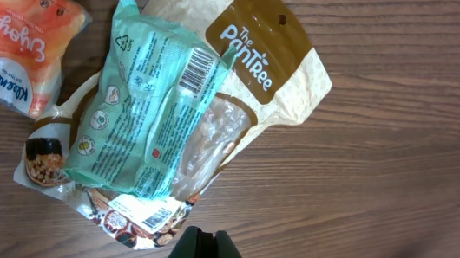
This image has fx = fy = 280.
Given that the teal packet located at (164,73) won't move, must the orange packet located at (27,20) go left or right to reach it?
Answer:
right
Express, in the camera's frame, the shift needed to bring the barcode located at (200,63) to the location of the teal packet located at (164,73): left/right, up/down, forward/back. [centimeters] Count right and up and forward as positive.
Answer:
(-2.2, -0.5, +0.1)
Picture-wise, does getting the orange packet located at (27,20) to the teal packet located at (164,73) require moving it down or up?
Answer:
down
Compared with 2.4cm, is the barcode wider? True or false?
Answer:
False.
